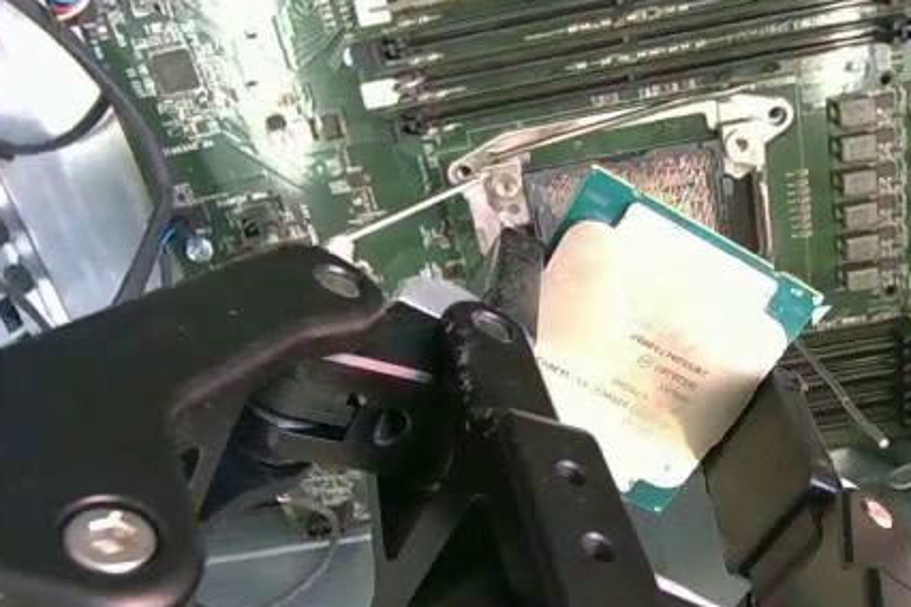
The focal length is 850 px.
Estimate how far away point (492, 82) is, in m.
0.24
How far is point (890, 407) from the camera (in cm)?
29.4
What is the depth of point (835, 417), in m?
0.30
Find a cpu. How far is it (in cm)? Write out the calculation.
Position in the image: (655, 360)
Opposite edges: (552, 254), (743, 411)
Size in the image = √((743 - 552)² + (411 - 254)²) = 247 px
True size ≈ 4.4 cm
Depth = focal length · true size / size in the image = 850 · 4.4 / 247 = 15.1 cm
